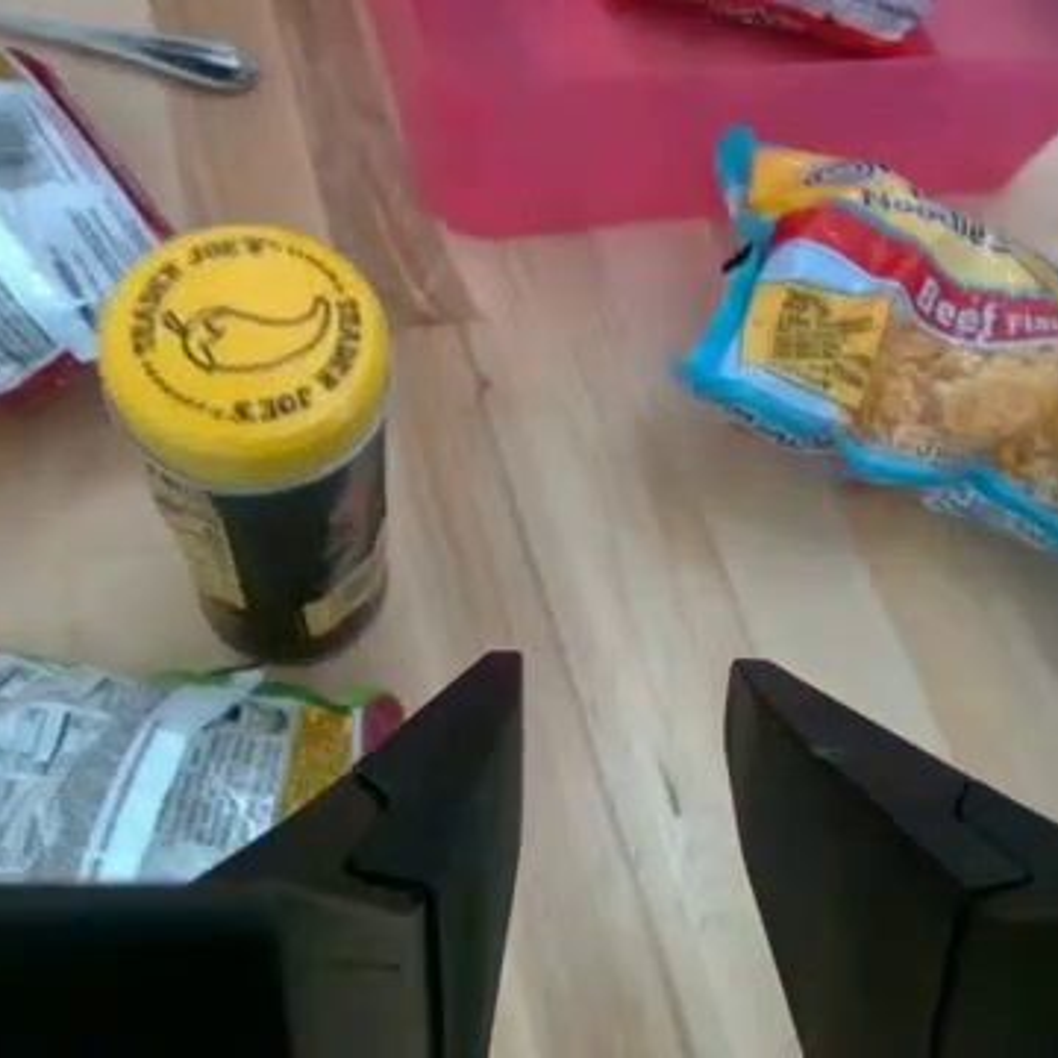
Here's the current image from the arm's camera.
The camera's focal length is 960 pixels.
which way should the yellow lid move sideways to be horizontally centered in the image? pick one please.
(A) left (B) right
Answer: (B) right
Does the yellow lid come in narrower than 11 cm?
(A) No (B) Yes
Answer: (B) Yes
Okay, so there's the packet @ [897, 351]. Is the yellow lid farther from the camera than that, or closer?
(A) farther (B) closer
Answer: (B) closer
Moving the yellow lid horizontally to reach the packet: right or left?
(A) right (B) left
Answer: (A) right
